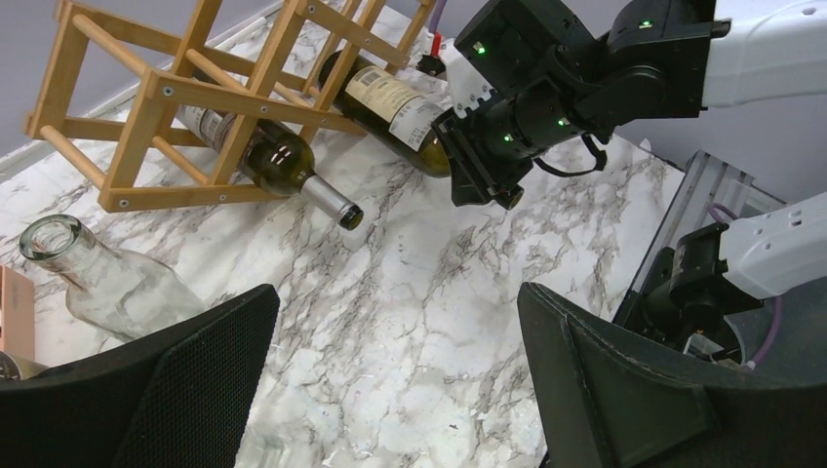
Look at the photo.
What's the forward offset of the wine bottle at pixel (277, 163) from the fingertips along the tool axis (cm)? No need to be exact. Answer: 28cm.
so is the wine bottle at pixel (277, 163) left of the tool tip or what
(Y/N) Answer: Y.
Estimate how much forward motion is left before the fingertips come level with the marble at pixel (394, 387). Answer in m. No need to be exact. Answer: 0.09m.
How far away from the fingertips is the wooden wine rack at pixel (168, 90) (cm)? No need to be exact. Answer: 29cm.
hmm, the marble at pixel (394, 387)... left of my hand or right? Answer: Left.
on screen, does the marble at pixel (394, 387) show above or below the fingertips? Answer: Below.
